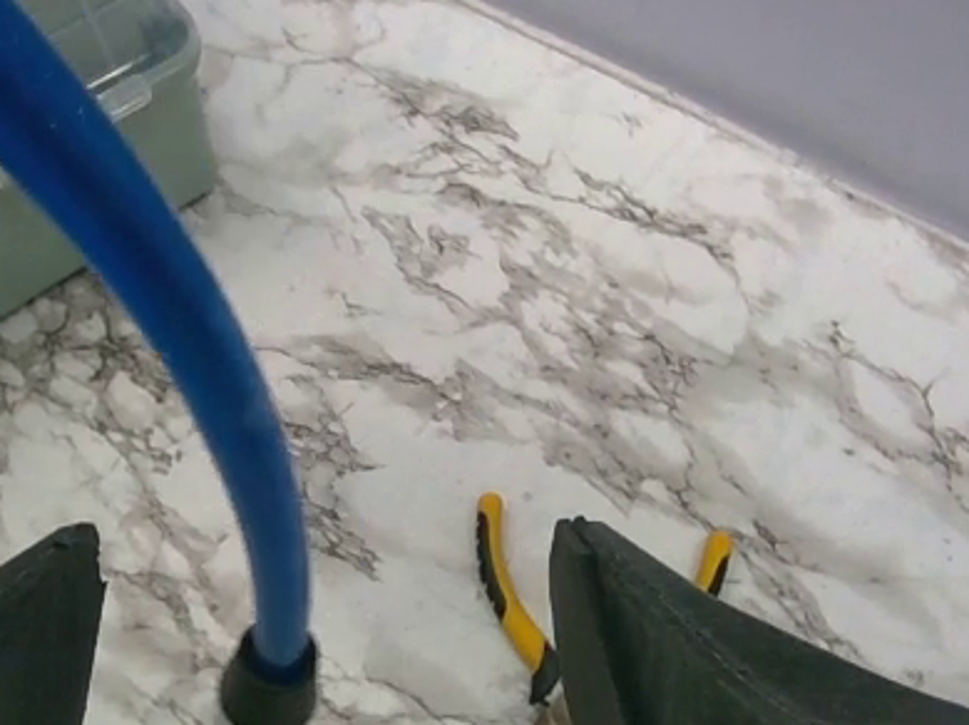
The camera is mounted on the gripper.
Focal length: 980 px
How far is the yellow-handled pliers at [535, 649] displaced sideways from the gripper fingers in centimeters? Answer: 7.8 cm right, approximately.
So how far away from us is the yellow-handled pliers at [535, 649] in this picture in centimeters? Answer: Roughly 41.9 cm from the viewpoint.
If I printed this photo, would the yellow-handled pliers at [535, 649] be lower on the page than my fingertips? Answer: Yes.
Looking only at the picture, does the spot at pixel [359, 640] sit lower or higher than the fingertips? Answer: The spot at pixel [359, 640] is lower in the picture.
